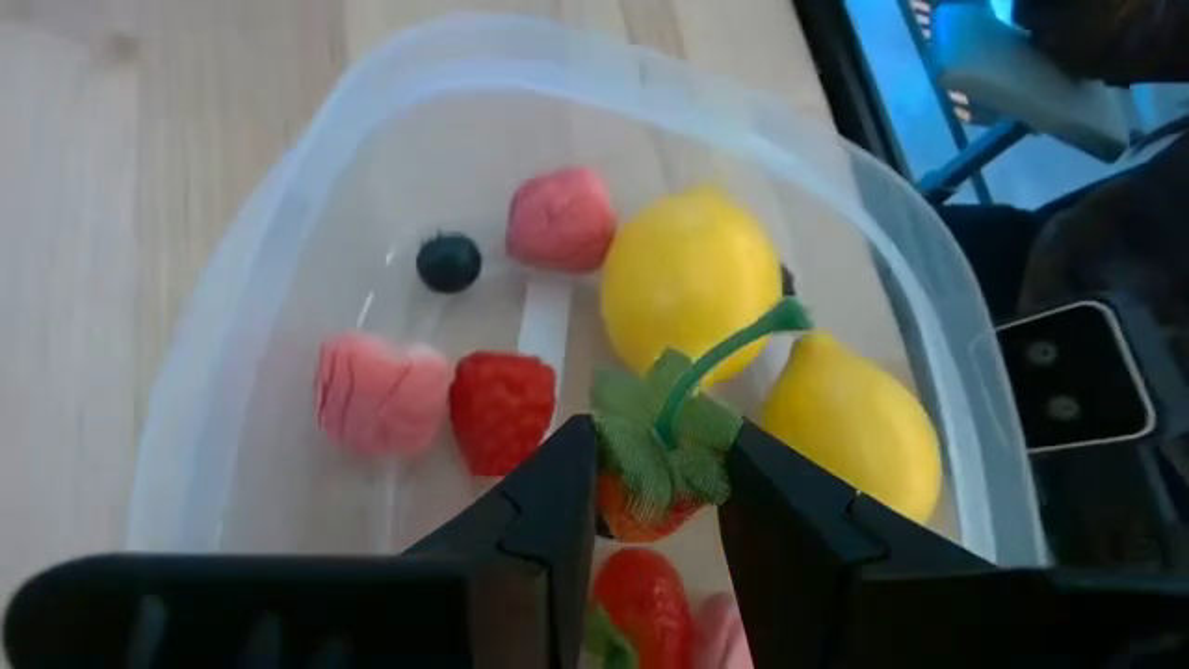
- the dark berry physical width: 1.5 cm
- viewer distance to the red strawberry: 9.2 cm
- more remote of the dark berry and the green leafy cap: The dark berry
